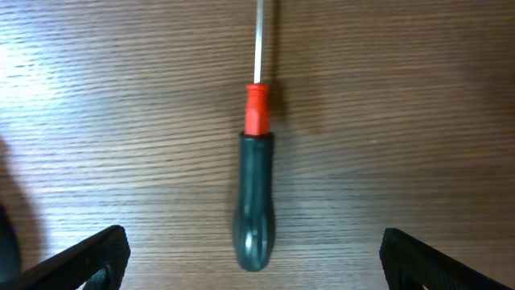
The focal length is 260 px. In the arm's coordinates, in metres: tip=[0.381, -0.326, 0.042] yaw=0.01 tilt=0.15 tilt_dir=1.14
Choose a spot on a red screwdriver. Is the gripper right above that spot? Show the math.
Red screwdriver: at (254, 217)
Going straight down, the gripper lands at: (250, 195)
Error right in the image ≈ 0.002 m
Error up in the image ≈ -0.012 m
Image right, in the arm's axes = (cos(yaw), sin(yaw)) = (cos(0.01), sin(0.01)) = (1.000, 0.010)
Image up, in the arm's axes = (-sin(yaw), cos(yaw)) = (-0.010, 1.000)
Move = error right × image right + error up × image up = 0.002 × (1.000, 0.010) + (-0.012) × (-0.010, 1.000) = (0.002, -0.012) m
Target = tip + move = (0.381, -0.326) + (0.002, -0.012) = (0.383, -0.338) m
Distance to move = √(0.002² + (-0.012)²) = 0.012 m
Lined up (within 0.02 m)? 0.012 < 0.02, so yes
